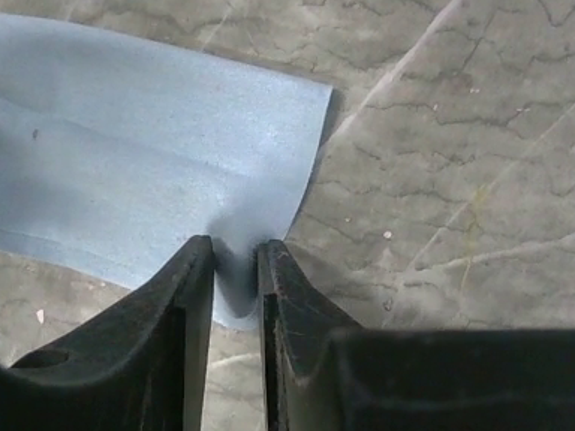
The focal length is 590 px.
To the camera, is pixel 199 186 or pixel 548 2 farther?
pixel 199 186

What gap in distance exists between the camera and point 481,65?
0.131 metres

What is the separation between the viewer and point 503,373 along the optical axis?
0.037m

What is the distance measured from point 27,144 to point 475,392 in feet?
0.493

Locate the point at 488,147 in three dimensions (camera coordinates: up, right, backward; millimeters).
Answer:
(16, 46, -136)

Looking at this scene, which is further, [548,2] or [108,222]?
[108,222]

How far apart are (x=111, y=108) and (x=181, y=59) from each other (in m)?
0.024

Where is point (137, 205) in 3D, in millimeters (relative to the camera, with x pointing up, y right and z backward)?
(3, -40, -156)

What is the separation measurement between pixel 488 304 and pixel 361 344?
11.7 cm

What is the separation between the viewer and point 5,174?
162mm

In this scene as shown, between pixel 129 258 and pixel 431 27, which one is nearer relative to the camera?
pixel 431 27

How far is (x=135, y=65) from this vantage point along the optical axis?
0.481ft

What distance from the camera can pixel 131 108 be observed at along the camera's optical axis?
0.492 ft

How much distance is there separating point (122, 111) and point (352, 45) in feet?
0.202

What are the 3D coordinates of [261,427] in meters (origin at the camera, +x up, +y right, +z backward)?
(-0.059, -0.008, -0.169)

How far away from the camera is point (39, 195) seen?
162 millimetres

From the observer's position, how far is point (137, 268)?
162 mm

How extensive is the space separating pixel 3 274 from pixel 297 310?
115 millimetres

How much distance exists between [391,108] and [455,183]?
0.076 ft

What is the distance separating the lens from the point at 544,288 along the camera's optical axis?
0.142m

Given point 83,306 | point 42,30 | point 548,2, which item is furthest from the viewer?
point 83,306

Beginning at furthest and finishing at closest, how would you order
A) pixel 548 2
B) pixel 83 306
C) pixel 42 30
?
pixel 83 306 → pixel 42 30 → pixel 548 2

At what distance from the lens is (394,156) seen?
14.1cm
